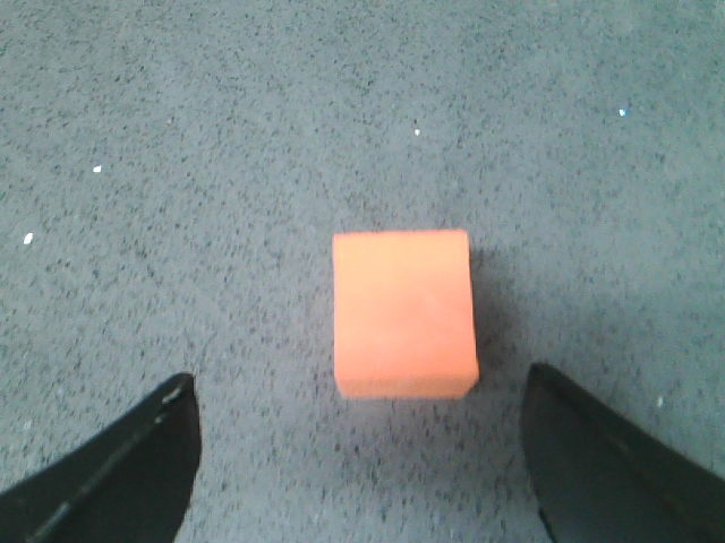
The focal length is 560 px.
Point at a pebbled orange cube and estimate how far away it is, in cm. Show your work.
Pixel: (403, 296)
Edges: (335, 315), (473, 313)
Apparent span = sqrt((473 - 335)^2 + (315 - 313)^2) = 138 px
Actual span ≈ 5.7 cm
Depth = focal length * actual span / apparent span = 560 * 5.7 / 138 = 23.1 cm
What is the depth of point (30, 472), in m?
0.269
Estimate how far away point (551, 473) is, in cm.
10.1
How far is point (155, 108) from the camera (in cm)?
34.8
